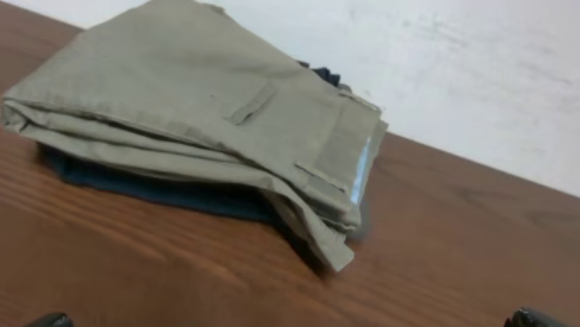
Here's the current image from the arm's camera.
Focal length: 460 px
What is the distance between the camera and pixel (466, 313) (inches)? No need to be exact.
Roughly 14 inches

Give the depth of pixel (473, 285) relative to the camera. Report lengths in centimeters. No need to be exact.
Roughly 39 centimeters

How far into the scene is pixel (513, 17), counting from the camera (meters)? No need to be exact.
Roughly 0.52 meters

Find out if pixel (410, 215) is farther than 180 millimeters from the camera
Yes

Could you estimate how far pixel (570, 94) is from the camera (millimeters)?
Roughly 552 millimeters

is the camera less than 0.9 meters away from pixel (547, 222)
Yes

